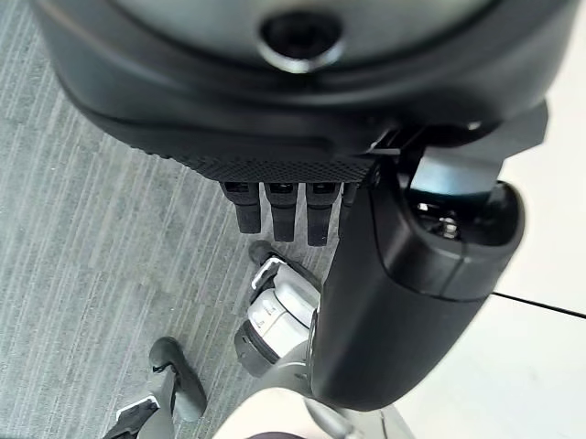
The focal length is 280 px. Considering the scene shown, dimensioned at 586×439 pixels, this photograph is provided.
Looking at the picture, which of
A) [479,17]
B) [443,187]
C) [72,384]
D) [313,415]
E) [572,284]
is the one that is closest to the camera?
[479,17]

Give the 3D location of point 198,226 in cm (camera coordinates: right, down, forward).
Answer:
(-24.6, -1.2, 61.7)

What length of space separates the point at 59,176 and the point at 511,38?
0.767m

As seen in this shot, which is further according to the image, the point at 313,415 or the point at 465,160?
the point at 313,415

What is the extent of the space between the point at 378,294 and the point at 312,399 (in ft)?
0.223

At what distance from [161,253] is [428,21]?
67.2 cm

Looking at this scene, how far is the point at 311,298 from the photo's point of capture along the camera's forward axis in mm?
314

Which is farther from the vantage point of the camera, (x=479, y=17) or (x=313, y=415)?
(x=313, y=415)

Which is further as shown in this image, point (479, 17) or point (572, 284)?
point (572, 284)

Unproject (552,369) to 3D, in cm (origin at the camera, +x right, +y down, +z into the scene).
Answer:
(20.0, 11.3, 22.5)

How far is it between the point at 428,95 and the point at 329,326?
6.3 cm

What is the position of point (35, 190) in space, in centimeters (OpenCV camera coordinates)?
(-56.7, -8.5, 56.6)

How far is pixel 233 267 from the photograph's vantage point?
0.636 m

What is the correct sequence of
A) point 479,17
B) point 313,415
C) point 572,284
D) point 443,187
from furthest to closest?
point 572,284, point 313,415, point 443,187, point 479,17

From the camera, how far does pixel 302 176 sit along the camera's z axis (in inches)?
3.65

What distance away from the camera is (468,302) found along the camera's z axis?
2.40 inches

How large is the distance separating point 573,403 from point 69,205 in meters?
0.817

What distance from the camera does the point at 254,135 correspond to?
5.7 centimetres

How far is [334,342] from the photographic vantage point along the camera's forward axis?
8.0 cm

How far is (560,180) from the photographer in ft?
0.905

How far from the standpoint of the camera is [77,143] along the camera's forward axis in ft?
1.863

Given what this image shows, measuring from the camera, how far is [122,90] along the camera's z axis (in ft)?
0.155

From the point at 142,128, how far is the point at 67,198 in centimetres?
70.4
